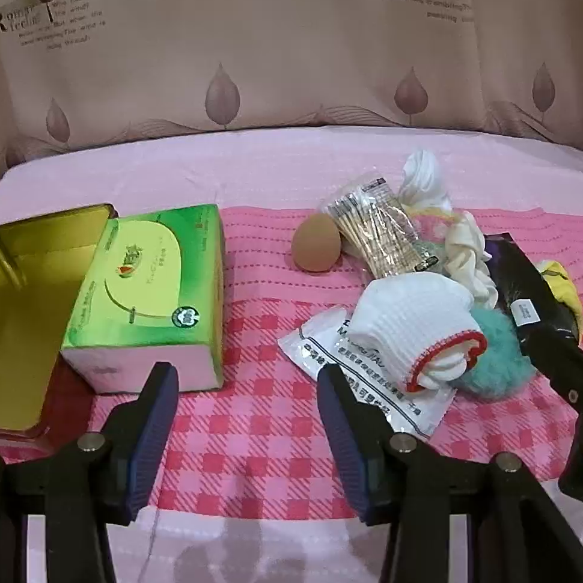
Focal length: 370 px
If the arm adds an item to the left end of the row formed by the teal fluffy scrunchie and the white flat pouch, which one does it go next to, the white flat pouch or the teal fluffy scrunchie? the white flat pouch
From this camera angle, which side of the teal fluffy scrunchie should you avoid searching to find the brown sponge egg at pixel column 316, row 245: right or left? right
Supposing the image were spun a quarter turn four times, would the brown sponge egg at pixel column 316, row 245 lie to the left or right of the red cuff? left
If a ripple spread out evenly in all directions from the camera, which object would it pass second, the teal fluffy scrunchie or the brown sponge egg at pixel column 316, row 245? the brown sponge egg
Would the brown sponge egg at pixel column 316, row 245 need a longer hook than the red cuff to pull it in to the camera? yes
